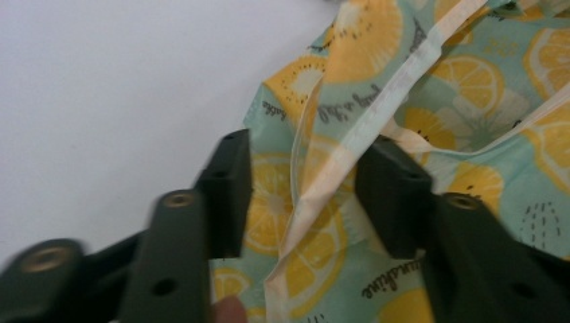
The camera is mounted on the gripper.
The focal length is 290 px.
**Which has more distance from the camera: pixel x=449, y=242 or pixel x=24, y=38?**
pixel x=24, y=38

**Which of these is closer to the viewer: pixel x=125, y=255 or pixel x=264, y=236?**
pixel x=125, y=255

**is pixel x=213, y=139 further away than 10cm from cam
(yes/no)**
yes

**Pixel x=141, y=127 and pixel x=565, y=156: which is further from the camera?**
pixel x=141, y=127

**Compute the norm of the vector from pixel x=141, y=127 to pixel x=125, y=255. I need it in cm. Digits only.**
12.3

